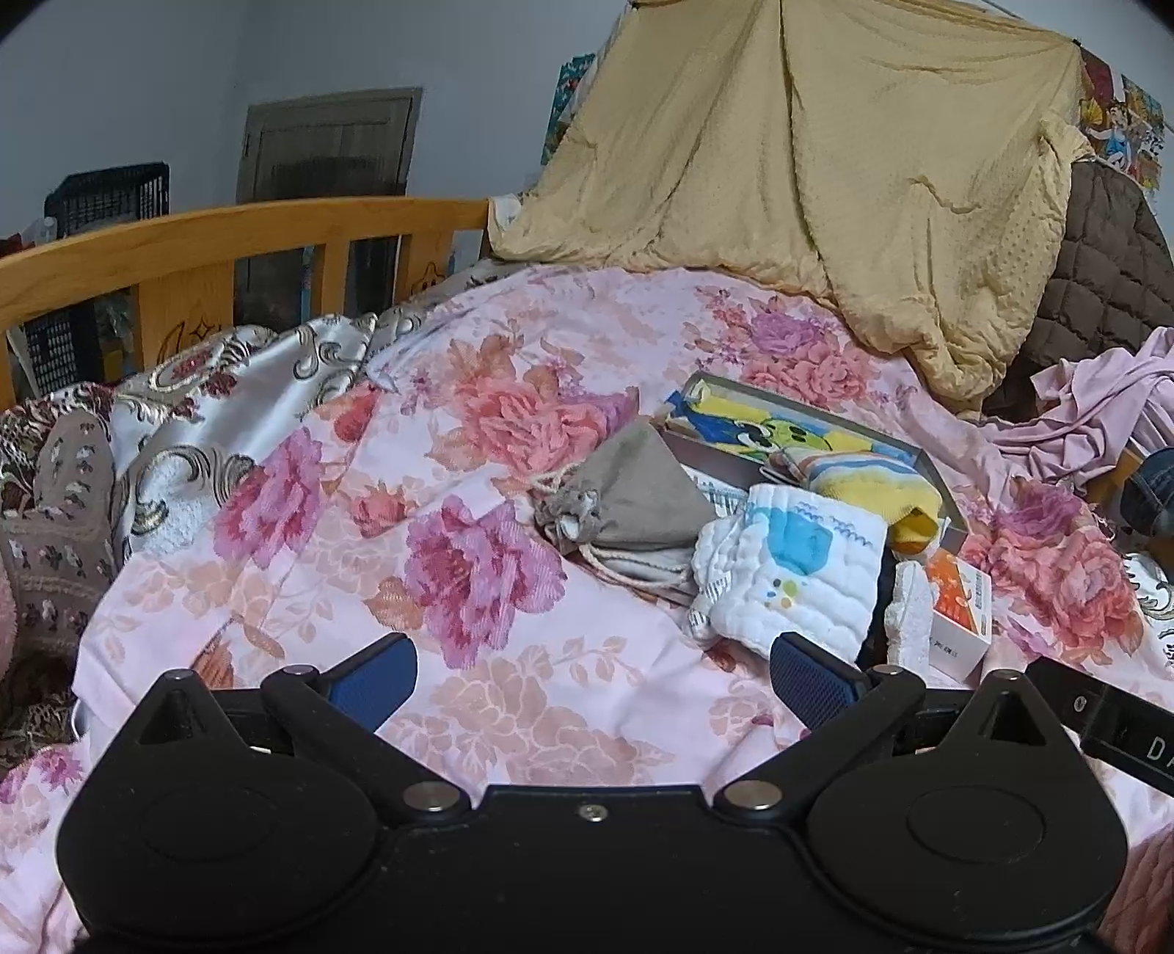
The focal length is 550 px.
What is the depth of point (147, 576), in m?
0.206
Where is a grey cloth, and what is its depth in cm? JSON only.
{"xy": [629, 498], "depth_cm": 40.7}
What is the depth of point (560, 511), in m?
0.352
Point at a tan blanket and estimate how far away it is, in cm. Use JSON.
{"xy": [870, 157], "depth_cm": 95.8}
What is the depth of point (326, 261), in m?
0.563
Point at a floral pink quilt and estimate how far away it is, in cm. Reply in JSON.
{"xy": [389, 514], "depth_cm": 35.0}
